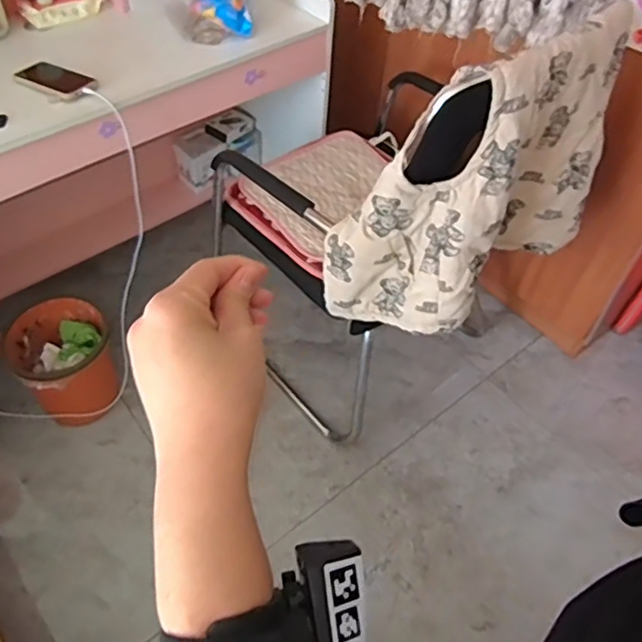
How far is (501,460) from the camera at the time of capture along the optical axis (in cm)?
144.8

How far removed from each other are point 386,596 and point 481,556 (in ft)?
0.76

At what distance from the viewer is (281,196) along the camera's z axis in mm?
1045

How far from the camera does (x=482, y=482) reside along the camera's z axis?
1417mm

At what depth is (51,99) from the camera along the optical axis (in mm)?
1020

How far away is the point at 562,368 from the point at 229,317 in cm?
151.2

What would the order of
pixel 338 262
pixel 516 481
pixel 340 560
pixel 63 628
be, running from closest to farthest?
pixel 340 560, pixel 338 262, pixel 63 628, pixel 516 481

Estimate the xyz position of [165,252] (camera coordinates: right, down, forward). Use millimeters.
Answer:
(-472, -208, 1735)

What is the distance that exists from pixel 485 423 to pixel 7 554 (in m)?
1.19

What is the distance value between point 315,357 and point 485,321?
18.68 inches

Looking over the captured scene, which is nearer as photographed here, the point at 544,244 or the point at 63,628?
the point at 544,244

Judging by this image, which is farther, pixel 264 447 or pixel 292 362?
pixel 292 362

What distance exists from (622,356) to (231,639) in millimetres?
1685

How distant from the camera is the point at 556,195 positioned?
3.359 feet

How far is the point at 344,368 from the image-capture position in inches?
63.65

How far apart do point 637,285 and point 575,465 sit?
47.3 cm

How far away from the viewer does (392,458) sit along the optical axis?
1.45m

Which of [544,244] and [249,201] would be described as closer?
[544,244]

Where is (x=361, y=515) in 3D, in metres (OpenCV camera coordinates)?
(0.084, 0.422, 1.332)

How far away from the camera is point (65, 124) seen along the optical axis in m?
1.01

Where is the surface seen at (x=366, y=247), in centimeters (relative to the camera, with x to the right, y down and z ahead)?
(7.0, -11.8, 93.3)

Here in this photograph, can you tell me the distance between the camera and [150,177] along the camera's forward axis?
1.68m

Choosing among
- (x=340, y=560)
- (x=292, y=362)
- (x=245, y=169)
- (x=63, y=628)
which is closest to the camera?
(x=340, y=560)
